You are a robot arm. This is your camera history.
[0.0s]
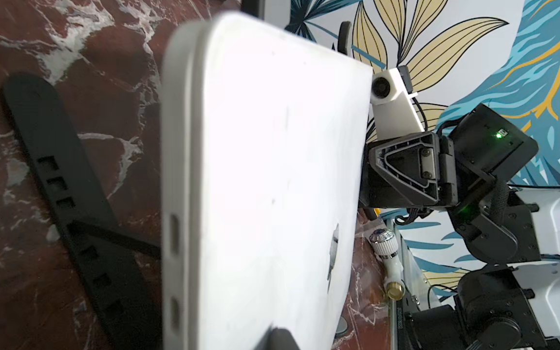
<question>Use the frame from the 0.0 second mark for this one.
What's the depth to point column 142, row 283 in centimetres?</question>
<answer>16.5 centimeters</answer>
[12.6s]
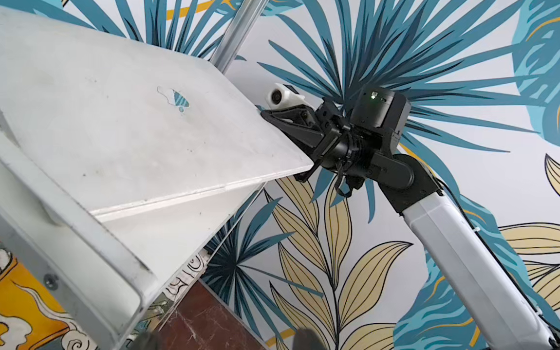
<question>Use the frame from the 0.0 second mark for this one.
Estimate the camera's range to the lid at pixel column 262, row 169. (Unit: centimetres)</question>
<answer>7.4 centimeters</answer>
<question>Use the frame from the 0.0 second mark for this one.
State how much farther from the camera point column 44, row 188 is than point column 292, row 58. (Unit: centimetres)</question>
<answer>5.3 centimeters</answer>
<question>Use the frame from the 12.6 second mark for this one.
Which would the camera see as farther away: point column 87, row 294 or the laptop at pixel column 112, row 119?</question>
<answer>the laptop at pixel column 112, row 119</answer>
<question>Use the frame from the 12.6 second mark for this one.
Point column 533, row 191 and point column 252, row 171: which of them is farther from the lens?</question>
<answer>point column 533, row 191</answer>
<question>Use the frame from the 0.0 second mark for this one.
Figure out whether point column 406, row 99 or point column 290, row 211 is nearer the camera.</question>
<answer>point column 290, row 211</answer>
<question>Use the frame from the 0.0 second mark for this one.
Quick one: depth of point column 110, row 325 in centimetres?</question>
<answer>14.2 centimeters</answer>
